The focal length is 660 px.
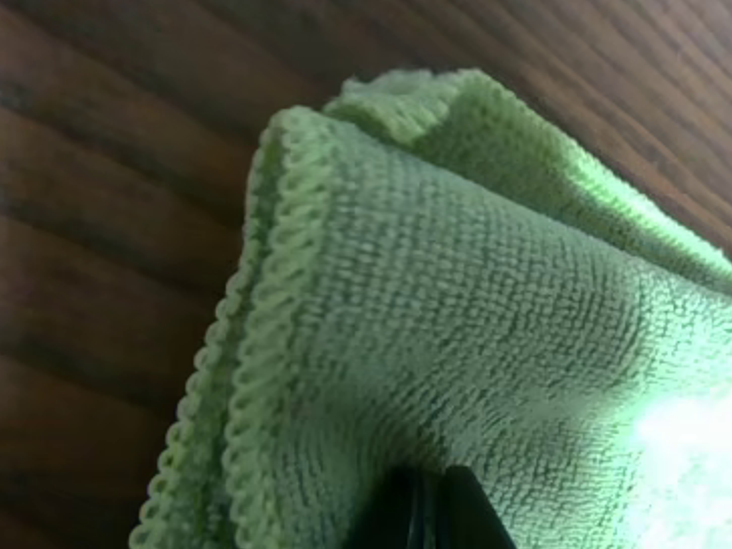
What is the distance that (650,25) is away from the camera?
12.7cm

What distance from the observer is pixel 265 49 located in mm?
86

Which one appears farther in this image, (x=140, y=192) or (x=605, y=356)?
(x=605, y=356)

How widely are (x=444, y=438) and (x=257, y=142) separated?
1.95 inches

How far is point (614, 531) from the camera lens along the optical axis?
0.121 meters

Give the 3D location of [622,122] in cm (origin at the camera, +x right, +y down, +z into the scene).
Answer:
(5.0, -3.0, 12.4)

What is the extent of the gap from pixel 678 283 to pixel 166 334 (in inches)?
3.51

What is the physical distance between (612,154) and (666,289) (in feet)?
0.095

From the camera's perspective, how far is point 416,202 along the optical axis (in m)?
0.084

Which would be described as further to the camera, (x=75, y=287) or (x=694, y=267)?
(x=694, y=267)

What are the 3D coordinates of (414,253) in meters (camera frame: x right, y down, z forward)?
(0.006, -0.003, 0.084)

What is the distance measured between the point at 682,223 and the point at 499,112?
0.206 feet

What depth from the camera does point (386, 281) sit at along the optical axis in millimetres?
83

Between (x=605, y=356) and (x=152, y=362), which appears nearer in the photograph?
(x=152, y=362)

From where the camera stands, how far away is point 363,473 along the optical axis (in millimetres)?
89

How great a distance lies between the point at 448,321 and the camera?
8.9 cm

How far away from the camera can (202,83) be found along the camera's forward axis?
8.2 centimetres

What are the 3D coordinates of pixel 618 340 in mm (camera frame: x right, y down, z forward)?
(42, 11, 107)

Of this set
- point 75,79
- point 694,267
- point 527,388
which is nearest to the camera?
point 75,79

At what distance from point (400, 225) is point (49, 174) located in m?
0.040

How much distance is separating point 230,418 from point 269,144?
0.109 feet

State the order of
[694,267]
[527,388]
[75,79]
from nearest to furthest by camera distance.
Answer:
[75,79] < [527,388] < [694,267]

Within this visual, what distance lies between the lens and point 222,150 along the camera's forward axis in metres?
0.084
